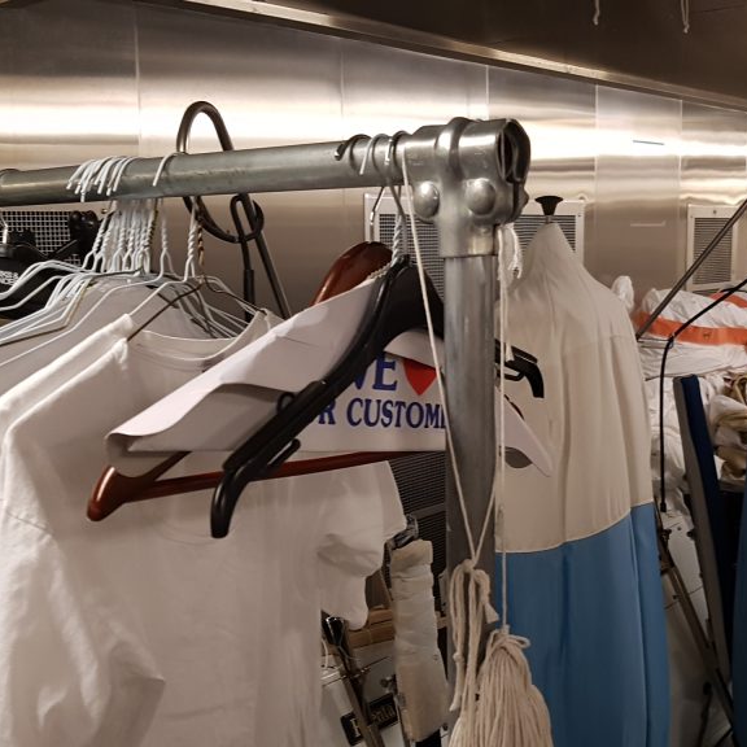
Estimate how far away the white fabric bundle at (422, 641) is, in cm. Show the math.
Edge pixels: (405, 544), (428, 736)
Real size ≈ 36.6 cm
Size in the image = √((428 - 405)² + (736 - 544)²) = 193 px
Focal length ≈ 920 px
Distance = focal length · real size / size in the image = 920 · 36.6 / 193 = 174.5 cm
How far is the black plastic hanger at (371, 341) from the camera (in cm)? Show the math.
Edge pixels: (433, 282), (216, 537)
Real size ≈ 27.9 cm
Size in the image = √((433 - 216)² + (537 - 282)²) = 335 px
Distance = focal length · real size / size in the image = 920 · 27.9 / 335 = 76.6 cm
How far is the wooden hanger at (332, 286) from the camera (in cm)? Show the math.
Edge pixels: (91, 521), (390, 248)
Real size ≈ 37.7 cm
Size in the image = √((390 - 91)² + (521 - 248)²) = 405 px
Distance = focal length · real size / size in the image = 920 · 37.7 / 405 = 85.6 cm
